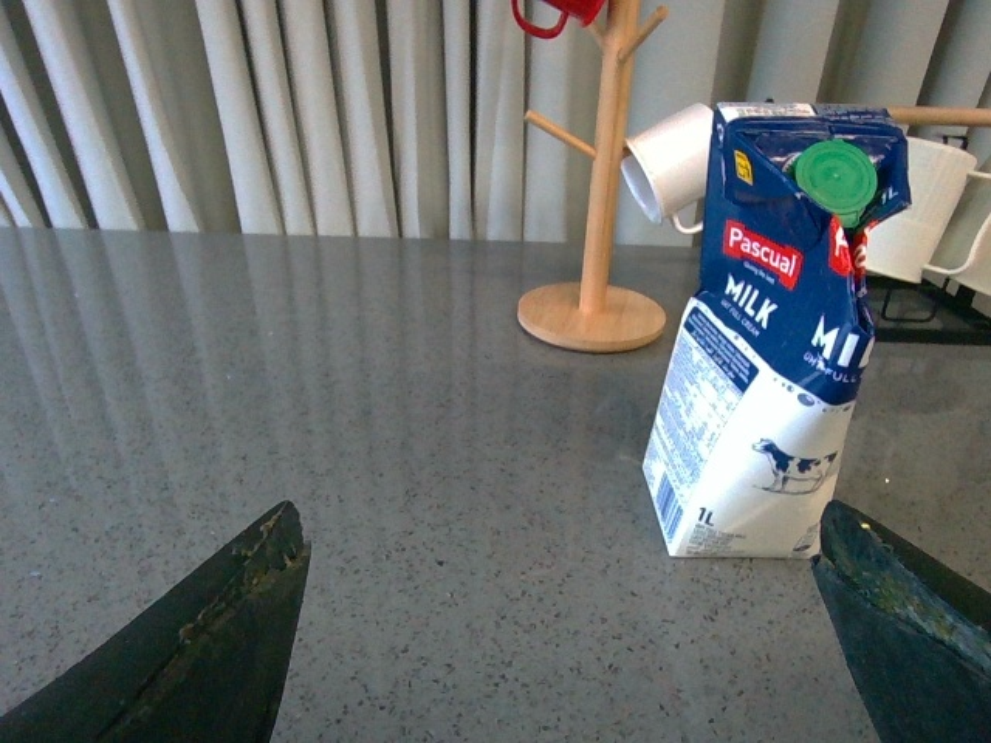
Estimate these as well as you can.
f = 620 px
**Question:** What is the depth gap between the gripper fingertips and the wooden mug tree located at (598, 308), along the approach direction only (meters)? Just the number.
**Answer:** 0.411

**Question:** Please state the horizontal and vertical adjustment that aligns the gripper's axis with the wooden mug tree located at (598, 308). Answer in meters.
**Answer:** 0.080 right, 0.141 down

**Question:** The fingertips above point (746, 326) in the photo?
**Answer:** no

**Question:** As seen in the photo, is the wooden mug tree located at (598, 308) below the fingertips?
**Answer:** no

